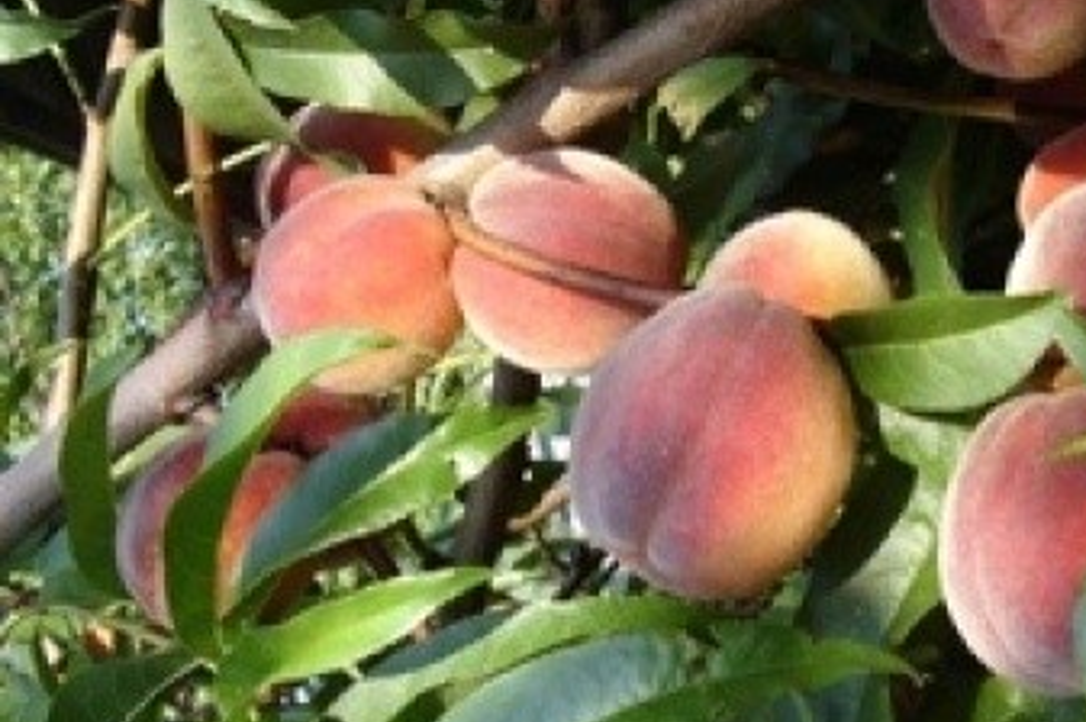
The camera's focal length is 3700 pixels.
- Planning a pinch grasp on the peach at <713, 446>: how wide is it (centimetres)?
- 6.5cm
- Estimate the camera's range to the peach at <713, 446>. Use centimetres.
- 86.5cm
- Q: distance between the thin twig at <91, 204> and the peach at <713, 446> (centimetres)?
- 32.1cm
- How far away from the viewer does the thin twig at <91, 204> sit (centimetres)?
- 111.5cm
